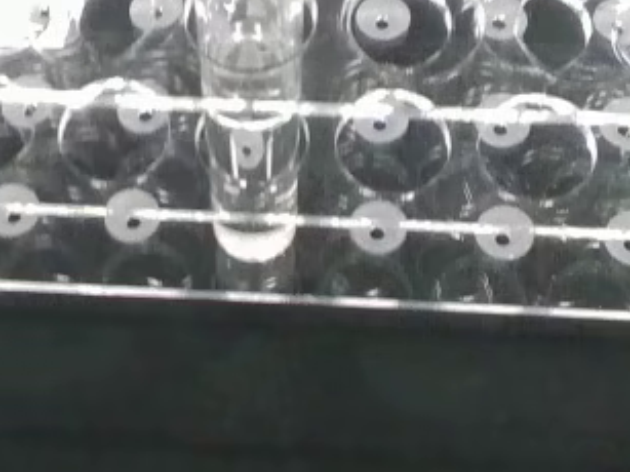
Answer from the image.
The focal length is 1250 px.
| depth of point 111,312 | 24.0 centimetres |
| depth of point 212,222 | 24.4 centimetres |
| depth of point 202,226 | 24.5 centimetres |
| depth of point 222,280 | 24.3 centimetres |
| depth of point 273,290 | 24.3 centimetres |
